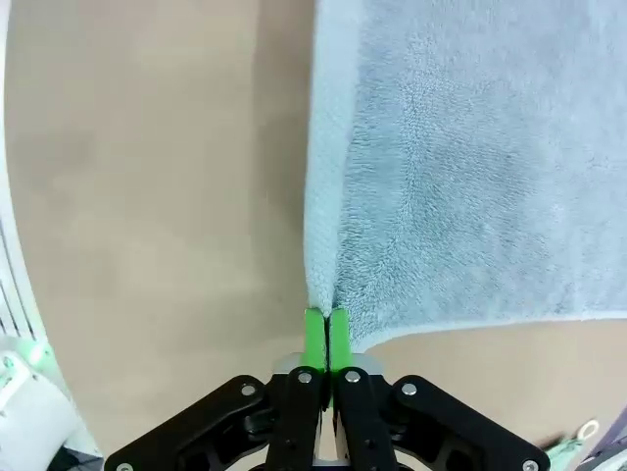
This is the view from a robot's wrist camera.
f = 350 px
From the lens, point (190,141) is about 14.2 centimeters away.
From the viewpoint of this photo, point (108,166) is 14.2 centimeters away.
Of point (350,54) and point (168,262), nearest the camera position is point (350,54).
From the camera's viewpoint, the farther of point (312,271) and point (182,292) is point (182,292).
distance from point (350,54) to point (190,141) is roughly 7.6 centimeters
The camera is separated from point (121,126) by 13.6 centimeters.
